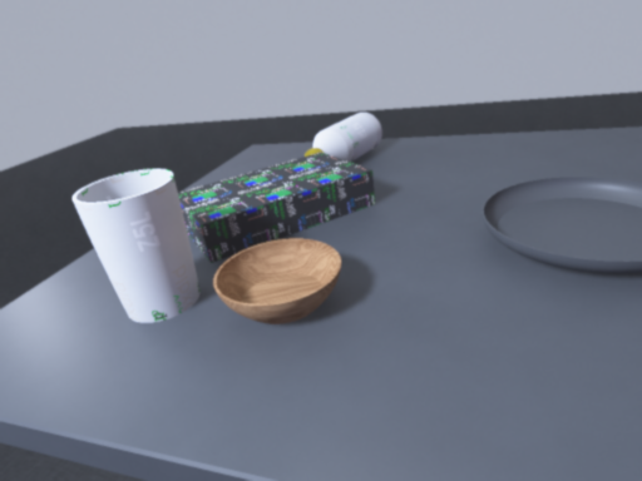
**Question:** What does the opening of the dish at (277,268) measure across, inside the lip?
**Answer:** 10.3 cm.

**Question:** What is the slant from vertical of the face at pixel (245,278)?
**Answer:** 37°.

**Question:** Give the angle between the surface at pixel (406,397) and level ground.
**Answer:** 0°.

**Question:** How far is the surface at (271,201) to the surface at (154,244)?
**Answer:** 15.7 cm.

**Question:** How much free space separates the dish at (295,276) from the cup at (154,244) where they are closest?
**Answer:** 2.8 cm.

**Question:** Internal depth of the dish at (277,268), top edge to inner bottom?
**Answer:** 2.8 cm.

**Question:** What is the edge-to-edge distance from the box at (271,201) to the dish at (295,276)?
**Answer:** 6.2 cm.

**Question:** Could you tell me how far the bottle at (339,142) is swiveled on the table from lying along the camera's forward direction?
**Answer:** 38°.

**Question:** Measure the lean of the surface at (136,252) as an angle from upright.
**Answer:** 3°.

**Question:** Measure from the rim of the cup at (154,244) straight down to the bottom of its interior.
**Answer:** 10.9 cm.

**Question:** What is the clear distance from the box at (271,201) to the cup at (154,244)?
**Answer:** 3.3 cm.

